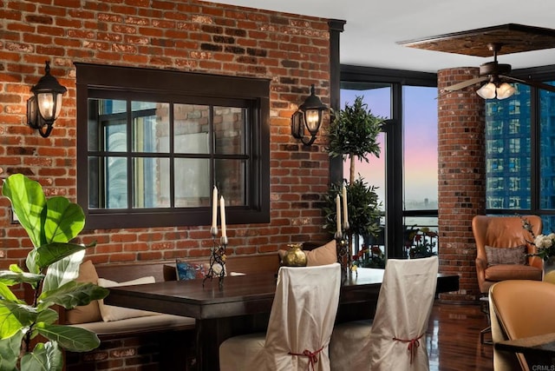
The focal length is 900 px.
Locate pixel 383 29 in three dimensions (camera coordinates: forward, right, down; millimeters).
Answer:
(8312, 983, -1445)

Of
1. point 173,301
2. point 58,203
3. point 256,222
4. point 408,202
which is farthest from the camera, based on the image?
point 408,202

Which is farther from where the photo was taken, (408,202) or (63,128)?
(408,202)

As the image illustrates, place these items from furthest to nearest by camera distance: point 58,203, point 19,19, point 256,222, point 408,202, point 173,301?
1. point 408,202
2. point 256,222
3. point 19,19
4. point 173,301
5. point 58,203

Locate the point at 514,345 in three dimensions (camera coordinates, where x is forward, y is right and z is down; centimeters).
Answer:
(317, 84, 56)

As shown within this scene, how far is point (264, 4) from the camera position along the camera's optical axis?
716cm

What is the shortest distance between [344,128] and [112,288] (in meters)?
3.08

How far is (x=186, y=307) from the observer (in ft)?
15.1

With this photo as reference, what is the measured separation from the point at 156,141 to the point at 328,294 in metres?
2.49

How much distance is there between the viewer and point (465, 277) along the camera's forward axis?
35.2 ft

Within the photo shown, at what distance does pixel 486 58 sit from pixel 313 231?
376cm

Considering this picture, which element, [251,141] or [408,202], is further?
[408,202]

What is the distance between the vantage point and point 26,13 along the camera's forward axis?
611cm

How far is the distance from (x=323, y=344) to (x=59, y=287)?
1.75 meters

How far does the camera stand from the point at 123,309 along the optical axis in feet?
19.8

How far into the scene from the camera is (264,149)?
24.1 feet

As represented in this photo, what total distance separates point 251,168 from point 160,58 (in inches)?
47.7

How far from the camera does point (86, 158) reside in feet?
20.9

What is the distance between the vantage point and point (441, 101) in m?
11.0

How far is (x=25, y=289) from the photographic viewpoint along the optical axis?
599cm

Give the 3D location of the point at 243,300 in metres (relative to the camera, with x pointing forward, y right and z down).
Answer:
(4.71, -0.18, 0.60)

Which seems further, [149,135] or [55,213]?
[149,135]

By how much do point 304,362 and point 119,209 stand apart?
2.34m
